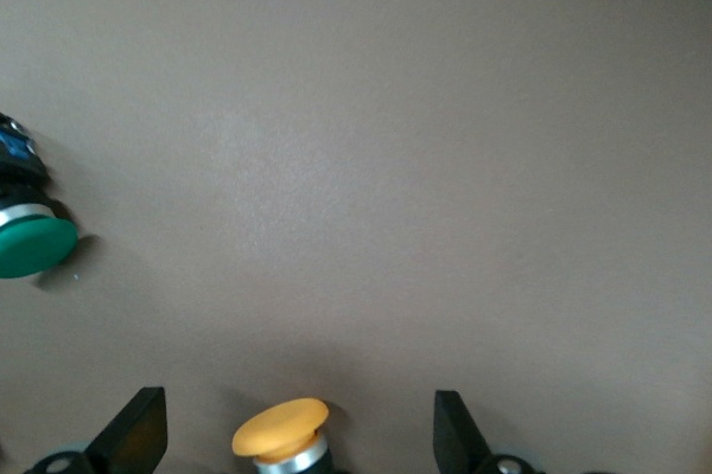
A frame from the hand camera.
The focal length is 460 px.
how should the end effector move to reach the yellow button located at (x=283, y=430), relative to itself
Answer:
0.3 inches left, 0.5 inches down and 0.1 inches forward, relative to the hand.
Work out where to send the fingers, relative to themselves, to reach the green cap.
Answer:
4.6 inches left, 2.0 inches up and 1.3 inches forward, relative to the hand.
